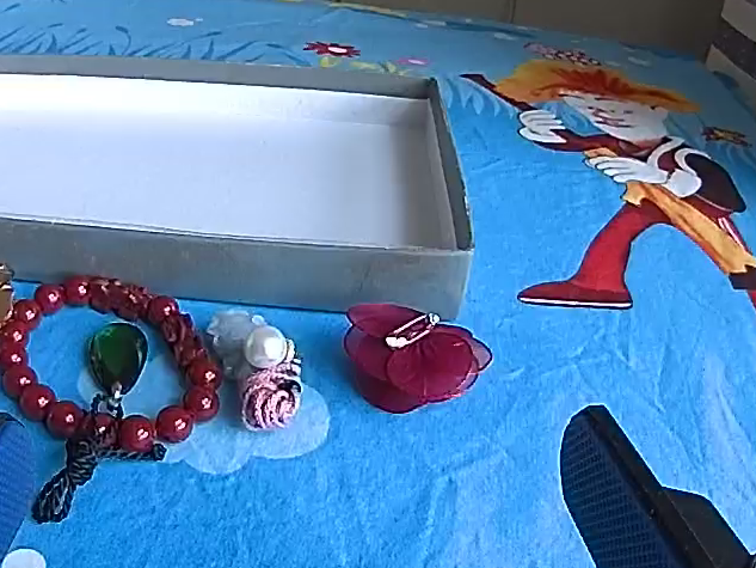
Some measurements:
If the arm on the image's left takes whichever of the two is further left, which does it take, the green pendant or the red flower clip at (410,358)? the green pendant
Sweeping a vertical line from the image's left edge toward its right, would it reach the red flower clip before the green pendant? no
